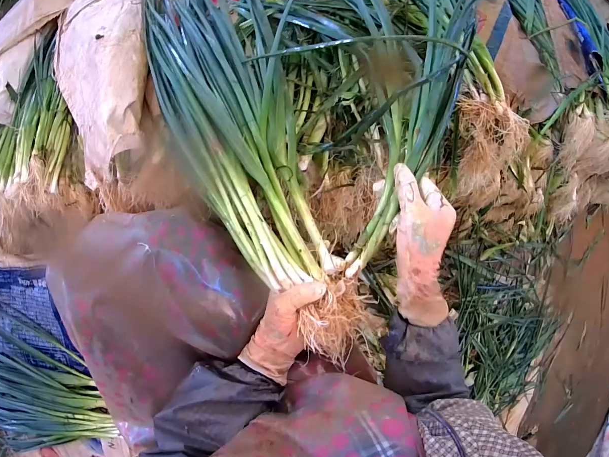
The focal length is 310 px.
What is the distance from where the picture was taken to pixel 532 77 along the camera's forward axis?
486 mm

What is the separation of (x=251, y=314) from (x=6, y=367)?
2.901 ft

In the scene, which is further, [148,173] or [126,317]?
[148,173]

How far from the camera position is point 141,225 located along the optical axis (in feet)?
1.053

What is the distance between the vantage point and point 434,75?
30.2cm

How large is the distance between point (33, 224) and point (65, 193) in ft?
0.513

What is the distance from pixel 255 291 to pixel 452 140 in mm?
415

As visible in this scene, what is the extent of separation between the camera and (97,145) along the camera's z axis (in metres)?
0.415

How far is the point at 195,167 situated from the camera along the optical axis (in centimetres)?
40.5

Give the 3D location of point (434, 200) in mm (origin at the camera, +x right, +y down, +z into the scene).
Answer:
(137, -28, 306)

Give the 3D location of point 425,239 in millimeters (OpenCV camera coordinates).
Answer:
(123, 11, 298)

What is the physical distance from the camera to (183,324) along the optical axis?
0.319 m

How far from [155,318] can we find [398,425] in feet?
0.877

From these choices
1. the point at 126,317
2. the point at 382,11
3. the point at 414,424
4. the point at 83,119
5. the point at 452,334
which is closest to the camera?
the point at 414,424

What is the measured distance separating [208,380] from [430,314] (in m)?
0.257

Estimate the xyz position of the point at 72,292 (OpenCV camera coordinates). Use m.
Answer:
(-0.235, 0.069, 0.249)

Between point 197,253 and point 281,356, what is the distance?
0.156 metres

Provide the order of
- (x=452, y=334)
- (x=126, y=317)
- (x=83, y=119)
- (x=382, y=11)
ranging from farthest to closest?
1. (x=83, y=119)
2. (x=382, y=11)
3. (x=452, y=334)
4. (x=126, y=317)

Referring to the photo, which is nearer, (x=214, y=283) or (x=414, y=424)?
(x=414, y=424)

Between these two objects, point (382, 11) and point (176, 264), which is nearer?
point (176, 264)

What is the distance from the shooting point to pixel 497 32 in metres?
0.482

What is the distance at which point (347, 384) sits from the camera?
311 millimetres

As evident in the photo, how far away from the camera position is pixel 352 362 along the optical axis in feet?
1.473
